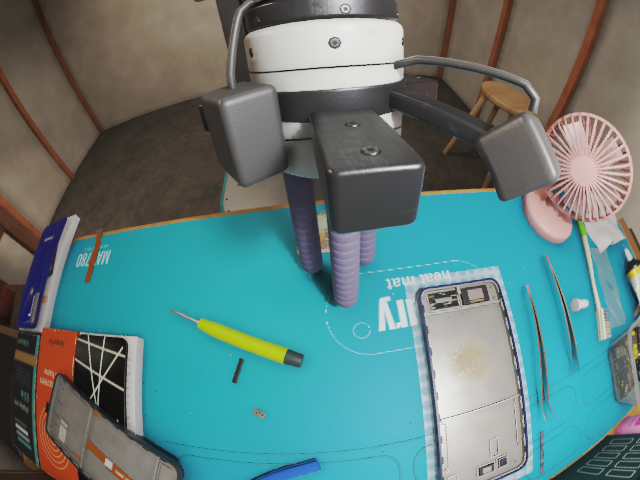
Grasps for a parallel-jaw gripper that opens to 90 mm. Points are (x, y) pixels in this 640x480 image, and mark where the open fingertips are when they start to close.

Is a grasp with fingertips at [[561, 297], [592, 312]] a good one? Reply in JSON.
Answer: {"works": false, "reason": "blocked"}

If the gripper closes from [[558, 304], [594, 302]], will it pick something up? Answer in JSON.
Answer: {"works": false, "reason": "blocked"}

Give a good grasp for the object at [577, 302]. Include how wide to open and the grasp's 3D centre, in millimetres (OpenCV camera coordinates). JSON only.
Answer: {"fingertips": [[574, 289], [581, 321]], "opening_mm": 34, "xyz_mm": [254, 64, 167]}

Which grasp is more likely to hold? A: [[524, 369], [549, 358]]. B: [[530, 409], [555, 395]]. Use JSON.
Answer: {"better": "A", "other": "off_balance"}

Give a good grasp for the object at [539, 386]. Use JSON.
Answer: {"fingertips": [[523, 357], [548, 349]]}

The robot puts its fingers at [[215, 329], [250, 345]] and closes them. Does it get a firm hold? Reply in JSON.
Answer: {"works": false, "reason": "too_narrow"}

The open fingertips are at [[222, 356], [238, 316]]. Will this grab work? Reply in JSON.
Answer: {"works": true}

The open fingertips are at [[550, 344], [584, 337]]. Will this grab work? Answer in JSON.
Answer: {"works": true}

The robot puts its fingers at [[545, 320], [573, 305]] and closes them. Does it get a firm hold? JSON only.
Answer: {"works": false, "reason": "blocked"}

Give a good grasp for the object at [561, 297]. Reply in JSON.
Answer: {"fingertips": [[544, 295], [566, 294]]}

